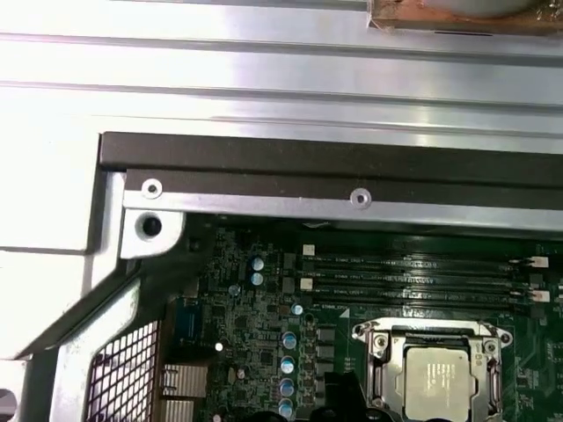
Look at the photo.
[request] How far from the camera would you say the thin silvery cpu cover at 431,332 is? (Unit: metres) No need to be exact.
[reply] Its depth is about 0.22 m.
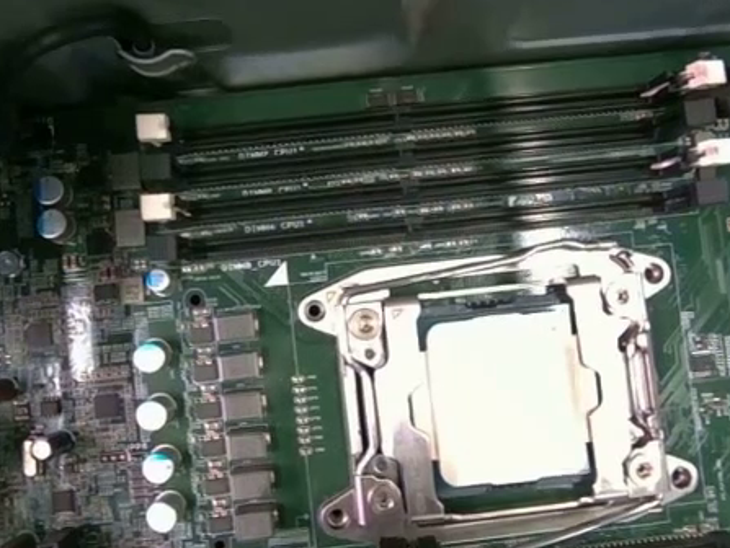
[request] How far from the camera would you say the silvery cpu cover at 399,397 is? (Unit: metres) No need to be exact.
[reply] Its depth is about 0.17 m.
